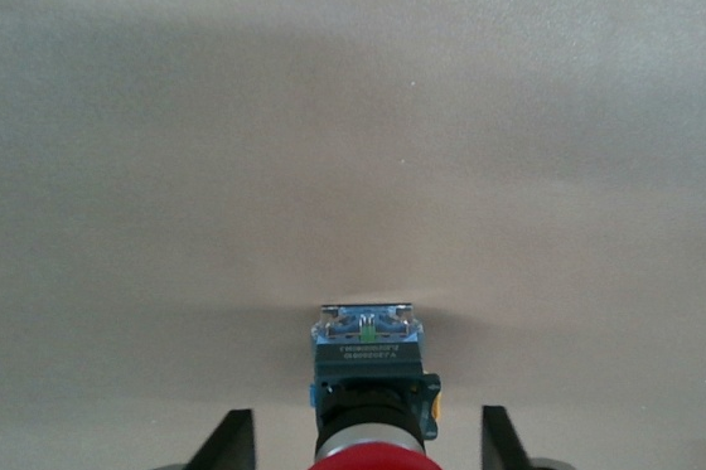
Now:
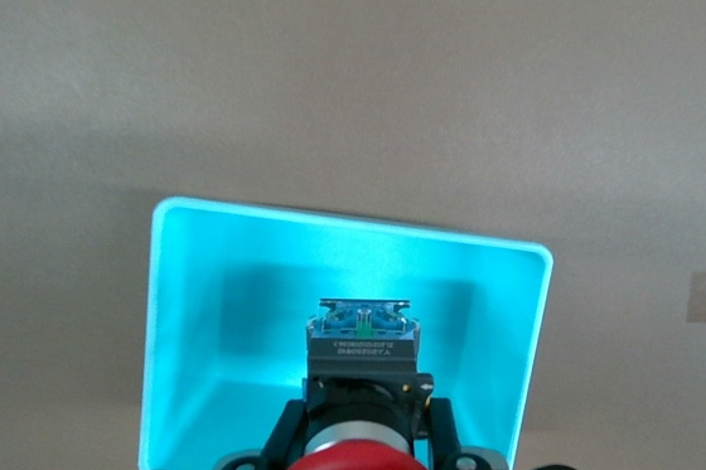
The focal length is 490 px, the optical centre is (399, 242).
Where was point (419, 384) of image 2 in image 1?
moved
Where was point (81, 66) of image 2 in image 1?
out of view
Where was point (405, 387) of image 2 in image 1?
moved
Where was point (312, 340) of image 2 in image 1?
moved
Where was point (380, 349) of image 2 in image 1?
moved
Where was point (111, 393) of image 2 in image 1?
out of view
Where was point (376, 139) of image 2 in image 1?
out of view
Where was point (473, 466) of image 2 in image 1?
on the gripper
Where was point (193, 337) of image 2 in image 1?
out of view
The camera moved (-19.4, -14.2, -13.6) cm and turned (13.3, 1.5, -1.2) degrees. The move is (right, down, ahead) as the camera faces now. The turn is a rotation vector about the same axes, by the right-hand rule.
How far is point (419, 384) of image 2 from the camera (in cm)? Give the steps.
Match in image 1: it moved, so can't triangulate
Estimated depth ≈ 14.5 cm
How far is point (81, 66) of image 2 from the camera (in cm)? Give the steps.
Match in image 1: out of view, so can't triangulate
Estimated depth ≈ 21.8 cm
